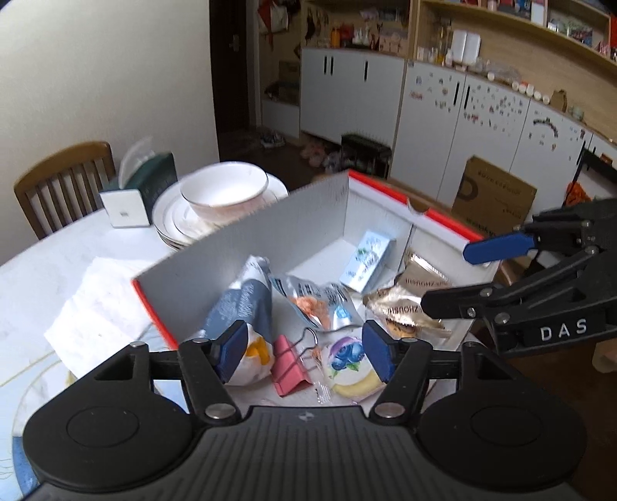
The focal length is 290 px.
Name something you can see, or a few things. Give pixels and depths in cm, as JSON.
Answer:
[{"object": "dark blue snack bag", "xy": [241, 308], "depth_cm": 22.0}, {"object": "green tissue box", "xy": [143, 192], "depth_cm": 39.7}, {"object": "light blue carton", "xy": [366, 262], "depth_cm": 31.7}, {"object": "gold foil packet", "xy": [409, 305], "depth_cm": 26.5}, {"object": "pink binder clip", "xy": [289, 366], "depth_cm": 24.9}, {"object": "blueberry packet", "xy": [347, 356], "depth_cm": 22.7}]

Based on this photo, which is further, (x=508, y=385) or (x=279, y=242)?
(x=279, y=242)

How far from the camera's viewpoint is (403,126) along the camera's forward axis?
1729mm

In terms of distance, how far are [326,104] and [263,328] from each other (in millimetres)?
2316

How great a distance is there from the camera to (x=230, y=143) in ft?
8.737

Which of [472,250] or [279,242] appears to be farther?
[279,242]

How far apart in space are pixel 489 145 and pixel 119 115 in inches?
73.12

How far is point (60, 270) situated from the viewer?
1.138 ft

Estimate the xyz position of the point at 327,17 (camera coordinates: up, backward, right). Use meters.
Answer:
(2.122, -1.899, 0.200)

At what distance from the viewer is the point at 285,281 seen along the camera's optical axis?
0.931 feet

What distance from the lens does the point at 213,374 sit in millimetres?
76

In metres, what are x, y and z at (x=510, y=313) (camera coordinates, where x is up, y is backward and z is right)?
(-0.023, -0.094, 0.083)

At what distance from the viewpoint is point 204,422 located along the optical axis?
55mm

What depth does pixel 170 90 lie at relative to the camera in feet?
3.109

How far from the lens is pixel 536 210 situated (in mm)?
1255

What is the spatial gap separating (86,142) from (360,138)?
5.770 feet

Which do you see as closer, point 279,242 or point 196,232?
point 279,242

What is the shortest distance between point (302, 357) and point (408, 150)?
1878 millimetres
